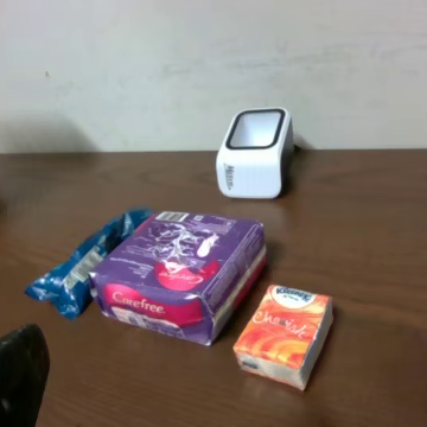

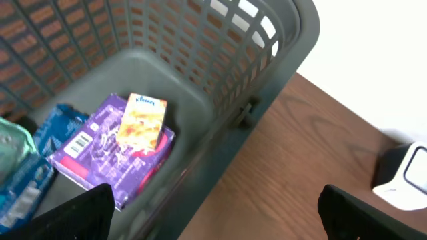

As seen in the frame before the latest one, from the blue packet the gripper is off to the right.
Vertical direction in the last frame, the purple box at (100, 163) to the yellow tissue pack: up.
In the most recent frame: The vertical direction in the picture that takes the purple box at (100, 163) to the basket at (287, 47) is up.
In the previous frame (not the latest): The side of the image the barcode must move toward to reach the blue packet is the left.
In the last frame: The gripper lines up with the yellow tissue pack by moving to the left.
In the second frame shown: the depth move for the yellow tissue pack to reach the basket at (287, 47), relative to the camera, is closer
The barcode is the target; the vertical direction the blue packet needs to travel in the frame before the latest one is up.
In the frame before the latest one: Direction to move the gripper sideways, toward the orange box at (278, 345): right.
